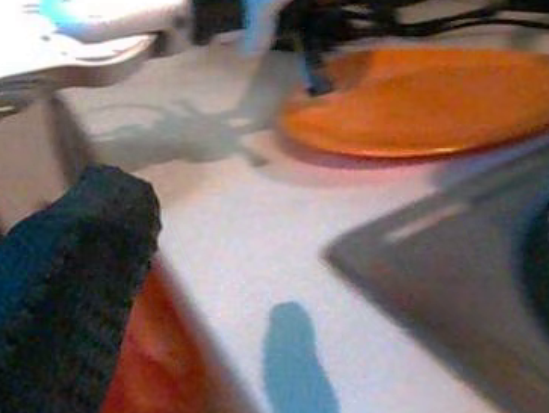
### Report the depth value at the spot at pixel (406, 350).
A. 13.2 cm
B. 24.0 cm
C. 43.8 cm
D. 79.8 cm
B. 24.0 cm

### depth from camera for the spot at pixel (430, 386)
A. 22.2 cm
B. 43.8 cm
A. 22.2 cm

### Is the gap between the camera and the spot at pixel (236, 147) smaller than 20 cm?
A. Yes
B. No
B. No

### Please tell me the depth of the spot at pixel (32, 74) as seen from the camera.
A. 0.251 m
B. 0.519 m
A. 0.251 m

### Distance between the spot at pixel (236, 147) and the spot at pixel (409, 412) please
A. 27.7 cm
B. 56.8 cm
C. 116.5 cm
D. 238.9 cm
A. 27.7 cm

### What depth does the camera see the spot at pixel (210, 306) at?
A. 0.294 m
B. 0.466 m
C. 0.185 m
A. 0.294 m

